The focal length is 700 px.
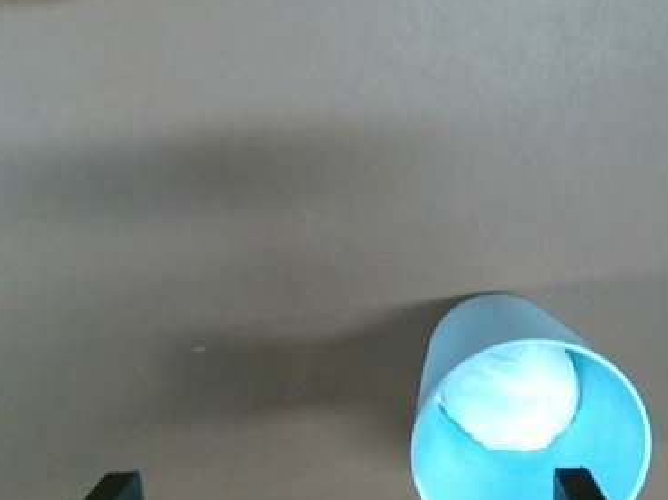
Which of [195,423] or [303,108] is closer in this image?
[303,108]

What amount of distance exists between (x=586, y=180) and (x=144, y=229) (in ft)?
0.59

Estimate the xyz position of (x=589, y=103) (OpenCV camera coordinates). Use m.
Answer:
(0.101, -0.058, 0.264)

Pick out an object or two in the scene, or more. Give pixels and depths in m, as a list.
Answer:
- cup (532, 427): 0.268 m

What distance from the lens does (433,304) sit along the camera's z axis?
290 millimetres

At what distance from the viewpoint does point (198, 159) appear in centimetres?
28.3

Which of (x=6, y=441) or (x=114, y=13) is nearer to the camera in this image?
(x=114, y=13)

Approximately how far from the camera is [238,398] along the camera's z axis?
307 mm

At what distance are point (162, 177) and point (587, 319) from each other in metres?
0.18

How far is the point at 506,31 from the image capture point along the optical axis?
261 mm

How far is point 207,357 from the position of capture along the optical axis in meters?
0.30

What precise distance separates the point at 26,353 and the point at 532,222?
0.22 m

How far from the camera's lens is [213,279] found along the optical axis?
295 mm

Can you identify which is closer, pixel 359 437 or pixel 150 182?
pixel 150 182

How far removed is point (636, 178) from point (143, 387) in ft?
0.74

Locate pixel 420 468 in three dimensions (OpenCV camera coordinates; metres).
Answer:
(0.028, 0.071, 0.227)

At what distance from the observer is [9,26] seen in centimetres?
27.7

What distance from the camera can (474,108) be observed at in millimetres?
269
